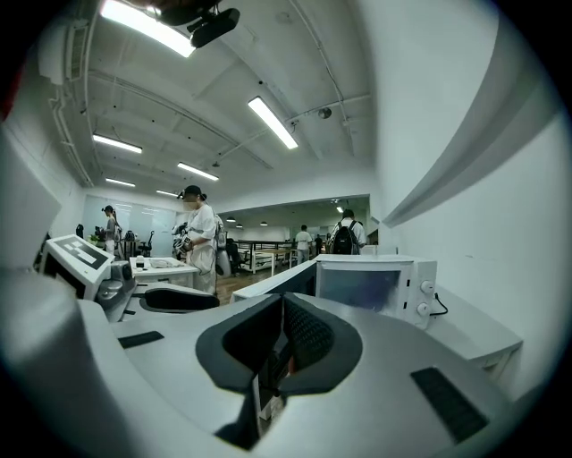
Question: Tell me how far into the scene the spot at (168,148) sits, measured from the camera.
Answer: Around 2836mm

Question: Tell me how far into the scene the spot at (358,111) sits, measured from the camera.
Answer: Around 1564mm

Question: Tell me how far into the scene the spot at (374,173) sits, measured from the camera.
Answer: Around 2536mm

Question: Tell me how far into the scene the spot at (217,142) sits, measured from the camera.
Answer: Around 2957mm

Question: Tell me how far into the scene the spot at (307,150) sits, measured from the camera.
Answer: Around 3061mm

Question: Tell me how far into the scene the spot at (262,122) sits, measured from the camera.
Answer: Around 2296mm

